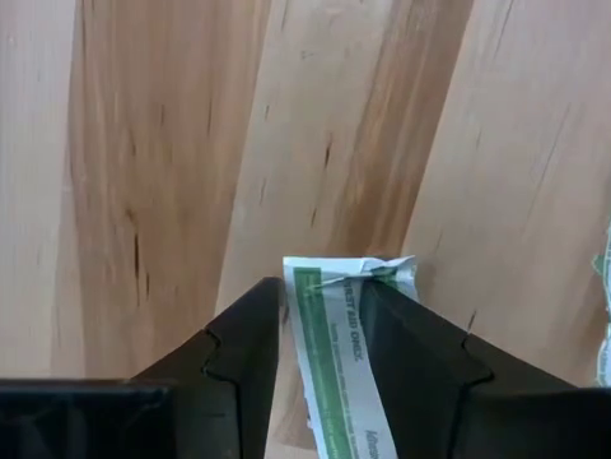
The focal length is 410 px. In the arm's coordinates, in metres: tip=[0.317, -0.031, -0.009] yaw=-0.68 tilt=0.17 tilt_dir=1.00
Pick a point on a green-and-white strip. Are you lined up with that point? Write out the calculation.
Green-and-white strip: pixel (340, 351)
Going straight down, the gripper lands at: (323, 305)
Gap right in the image ≈ 0.004 m
Gap up in the image ≈ -0.008 m
Image right, in the arm's axes = (cos(yaw), sin(yaw)) = (cos(-0.68), sin(-0.68)) = (0.778, -0.629)
Image up, in the arm's axes = (-sin(yaw), cos(yaw)) = (0.629, 0.778)
Move = gap right · image right + gap up · image up = 0.004 · (0.778, -0.629) + (-0.008) · (0.629, 0.778) = (-0.002, -0.009) m
New position = tip + move = (0.317, -0.031) + (-0.002, -0.009) = (0.315, -0.040) m
Distance to move = √((-0.002)² + (-0.009)²) = 0.009 m
Lined up (within 0.02 m)? 0.009 < 0.02, so yes
